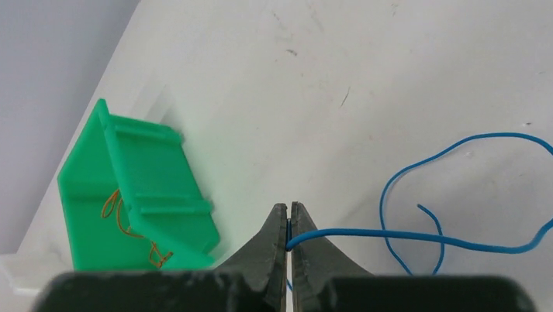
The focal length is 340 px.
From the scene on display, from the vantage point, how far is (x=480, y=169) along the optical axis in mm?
178

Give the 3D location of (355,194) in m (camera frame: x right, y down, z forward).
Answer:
(0.054, 0.027, 0.227)

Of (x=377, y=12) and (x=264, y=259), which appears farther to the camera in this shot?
(x=377, y=12)

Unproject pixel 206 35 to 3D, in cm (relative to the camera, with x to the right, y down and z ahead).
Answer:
(-7.4, -12.8, 36.3)

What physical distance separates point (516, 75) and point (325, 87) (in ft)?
0.40

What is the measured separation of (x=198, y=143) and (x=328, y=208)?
170mm

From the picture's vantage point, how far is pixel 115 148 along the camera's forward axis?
0.958 ft

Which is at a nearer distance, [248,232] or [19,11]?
[248,232]

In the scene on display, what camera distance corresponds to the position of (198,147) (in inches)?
13.71

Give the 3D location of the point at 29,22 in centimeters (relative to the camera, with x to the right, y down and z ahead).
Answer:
(-32.5, -17.7, 46.2)

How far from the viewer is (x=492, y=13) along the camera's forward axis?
18.4 cm

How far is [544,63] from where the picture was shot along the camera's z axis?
6.50 inches

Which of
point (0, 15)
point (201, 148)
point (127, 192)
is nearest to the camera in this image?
point (127, 192)

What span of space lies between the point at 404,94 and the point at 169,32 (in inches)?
12.25

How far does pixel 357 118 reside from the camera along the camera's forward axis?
23.3 cm

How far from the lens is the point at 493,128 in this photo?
0.18 meters

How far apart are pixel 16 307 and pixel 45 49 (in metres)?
0.40

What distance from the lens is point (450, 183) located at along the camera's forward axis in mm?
188

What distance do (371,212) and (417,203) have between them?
1.21 inches

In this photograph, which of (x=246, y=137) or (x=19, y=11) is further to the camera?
(x=19, y=11)

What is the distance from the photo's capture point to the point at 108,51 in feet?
1.74

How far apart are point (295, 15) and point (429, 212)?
19.2cm

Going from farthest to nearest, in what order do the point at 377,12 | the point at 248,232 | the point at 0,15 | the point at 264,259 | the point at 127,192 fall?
the point at 0,15 > the point at 248,232 > the point at 127,192 > the point at 377,12 > the point at 264,259
